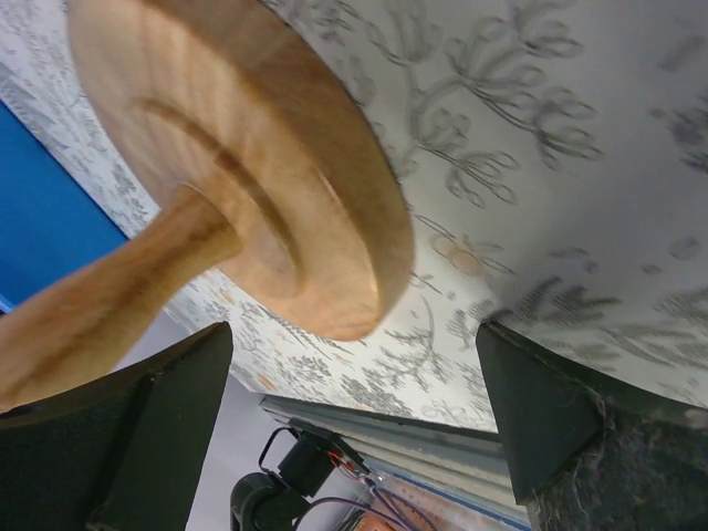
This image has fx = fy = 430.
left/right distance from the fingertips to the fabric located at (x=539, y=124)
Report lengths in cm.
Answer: The lateral shift required before the jaws line up with the fabric located at (x=539, y=124) is 3.7 centimetres right.
